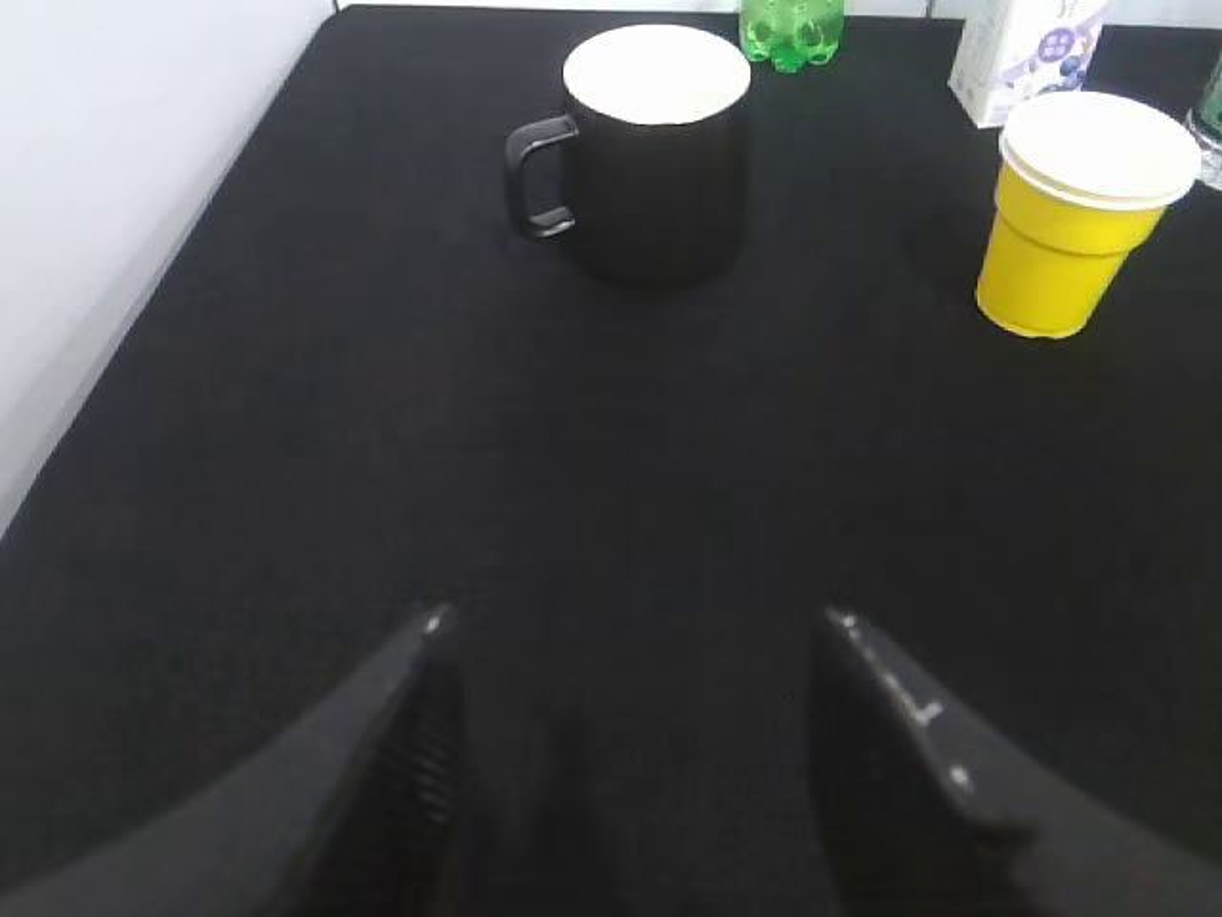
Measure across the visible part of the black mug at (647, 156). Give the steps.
Physical size: about 10.5 cm
Edges: (504, 151), (745, 160)
Apparent size = sqrt((745 - 504)^2 + (160 - 151)^2) = 241 px
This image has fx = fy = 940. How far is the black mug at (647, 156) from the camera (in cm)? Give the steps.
Depth = focal length * physical size / apparent size = 940 * 10.5 / 241 = 41.0 cm
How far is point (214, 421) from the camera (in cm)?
38.6
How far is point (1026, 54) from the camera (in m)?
0.498
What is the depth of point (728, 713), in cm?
30.0
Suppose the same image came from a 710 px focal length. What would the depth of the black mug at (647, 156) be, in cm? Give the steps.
Depth = focal length * physical size / apparent size = 710 * 10.5 / 241 = 30.9 cm
